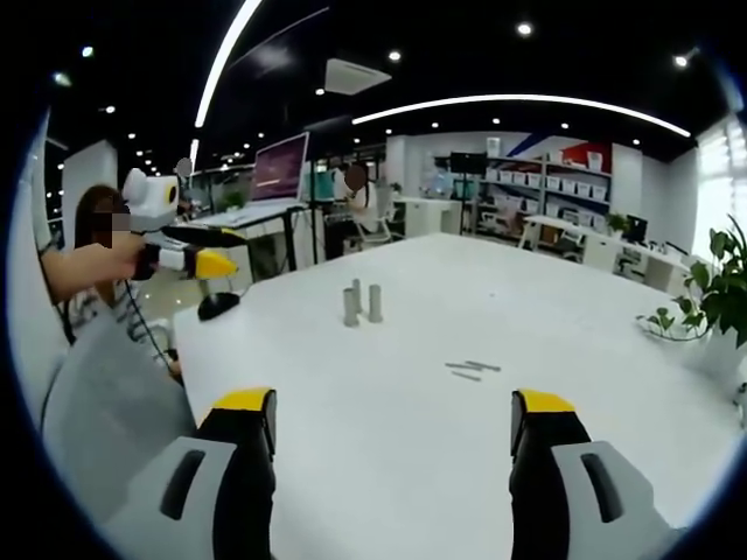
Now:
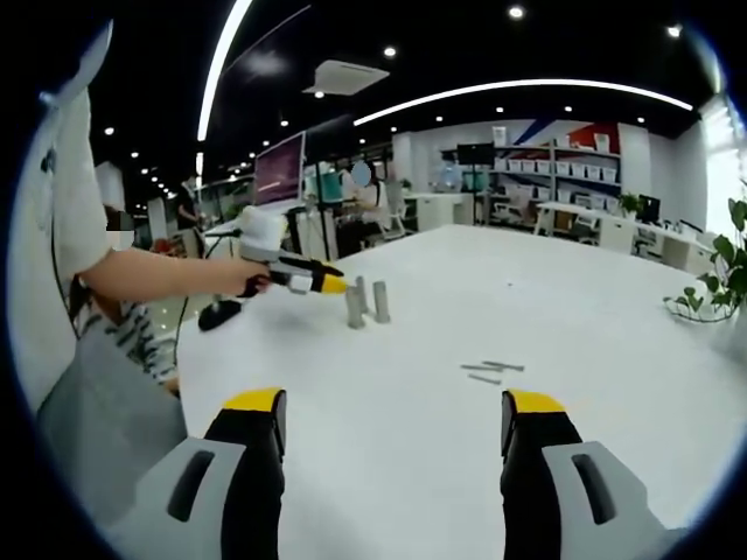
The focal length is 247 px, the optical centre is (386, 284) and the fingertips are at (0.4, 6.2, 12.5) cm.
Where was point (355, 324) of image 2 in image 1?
[349, 323]
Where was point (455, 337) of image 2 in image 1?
[441, 340]
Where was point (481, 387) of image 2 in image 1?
[463, 384]
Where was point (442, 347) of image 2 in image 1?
[430, 347]
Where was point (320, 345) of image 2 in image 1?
[315, 341]
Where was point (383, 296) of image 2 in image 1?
[377, 299]
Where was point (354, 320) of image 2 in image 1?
[349, 319]
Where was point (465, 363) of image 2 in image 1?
[449, 361]
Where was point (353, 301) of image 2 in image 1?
[349, 302]
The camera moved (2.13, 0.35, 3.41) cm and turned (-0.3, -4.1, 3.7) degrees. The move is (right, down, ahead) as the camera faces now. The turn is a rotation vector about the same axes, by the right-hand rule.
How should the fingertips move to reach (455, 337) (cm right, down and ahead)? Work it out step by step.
In image 1: (441, 340)
Lens distortion: small
With the camera's turn undone = (441, 340) rotated by (0.3, 4.1, -3.7) degrees = (463, 335)
Parallax in x = 463 - 455 = 8 px, too small to triangulate
Depth by eye ≈ 33.4 cm
Right of the camera ≈ 9.7 cm
Down from the camera ≈ 7.6 cm
Offset = (right, down, depth) - fingertips = (9.7, 7.6, 33.4) - (0.4, 6.2, 12.5) = (9.3, 1.4, 20.9) cm
Would the fingertips close on that exact spot? no
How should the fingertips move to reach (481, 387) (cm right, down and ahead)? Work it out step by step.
In image 1: (463, 384)
Lens distortion: too large to triangulate
Depth by eye ≈ 24.2 cm
Right of the camera ≈ 10.4 cm
Down from the camera ≈ 11.4 cm
Offset = (right, down, depth) - fingertips = (10.4, 11.4, 24.2) - (0.4, 6.2, 12.5) = (10.0, 5.2, 11.7) cm
Would the fingertips close on that exact spot? no
